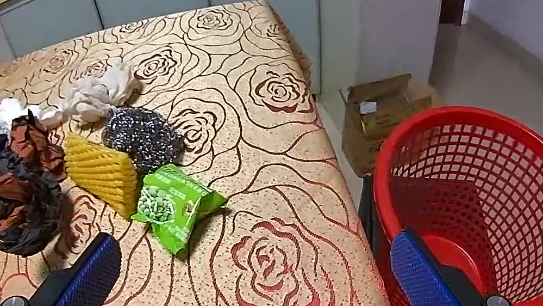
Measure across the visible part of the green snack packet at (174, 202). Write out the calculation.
Real size ≈ 4.3 cm
Endpoints: (152, 232), (193, 179)
Size in pixels = √((193 - 152)² + (232 - 179)²) = 67 px
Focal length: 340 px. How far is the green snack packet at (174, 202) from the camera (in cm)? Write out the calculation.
Depth = focal length · real size / size in pixels = 340 · 4.3 / 67 = 21.8 cm
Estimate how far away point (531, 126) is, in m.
1.145
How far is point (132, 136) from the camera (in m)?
0.234
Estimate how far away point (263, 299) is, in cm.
17.4
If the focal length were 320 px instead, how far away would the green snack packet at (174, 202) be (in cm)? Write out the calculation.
Depth = focal length · real size / size in pixels = 320 · 4.3 / 67 = 20.5 cm
